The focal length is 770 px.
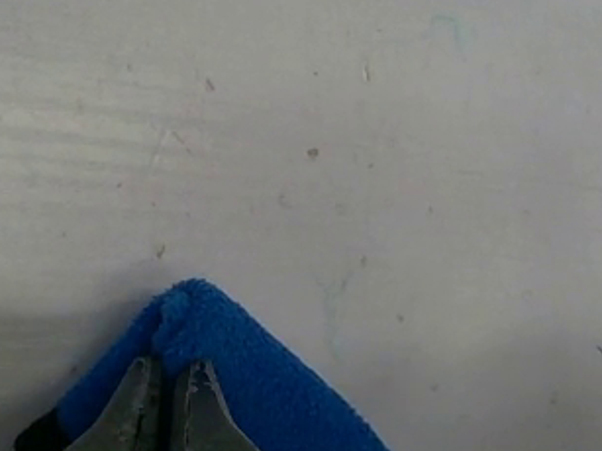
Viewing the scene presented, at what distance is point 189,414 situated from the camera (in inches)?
4.32

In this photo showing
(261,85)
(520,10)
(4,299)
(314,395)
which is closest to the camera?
(4,299)

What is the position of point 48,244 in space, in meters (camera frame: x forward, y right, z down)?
(0.147, -0.050, 0.004)

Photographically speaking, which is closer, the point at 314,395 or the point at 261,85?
the point at 314,395

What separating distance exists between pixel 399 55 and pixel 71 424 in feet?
0.433

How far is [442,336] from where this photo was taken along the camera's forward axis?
0.220 metres

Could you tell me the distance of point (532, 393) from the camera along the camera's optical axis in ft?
0.809

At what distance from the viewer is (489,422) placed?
23.2 centimetres

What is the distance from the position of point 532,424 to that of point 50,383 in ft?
0.526

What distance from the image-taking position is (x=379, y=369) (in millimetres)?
204

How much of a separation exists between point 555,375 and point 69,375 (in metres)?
0.167

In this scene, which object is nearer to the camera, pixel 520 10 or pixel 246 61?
pixel 246 61

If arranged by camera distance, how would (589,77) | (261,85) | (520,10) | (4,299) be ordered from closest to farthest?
1. (4,299)
2. (261,85)
3. (520,10)
4. (589,77)

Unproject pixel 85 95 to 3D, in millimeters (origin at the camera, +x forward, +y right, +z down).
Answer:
(154, -44, -27)

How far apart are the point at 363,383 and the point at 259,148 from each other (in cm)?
6.7

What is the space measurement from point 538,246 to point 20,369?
0.559ft

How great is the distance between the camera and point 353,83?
0.667 feet

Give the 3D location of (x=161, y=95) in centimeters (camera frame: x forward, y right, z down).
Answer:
(16.6, -3.1, -2.8)

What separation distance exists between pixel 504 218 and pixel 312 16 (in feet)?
0.297

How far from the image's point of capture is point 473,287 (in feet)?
0.756

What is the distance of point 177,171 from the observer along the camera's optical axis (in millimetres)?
167

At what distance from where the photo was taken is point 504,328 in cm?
23.9

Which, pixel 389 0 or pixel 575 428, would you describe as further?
pixel 575 428
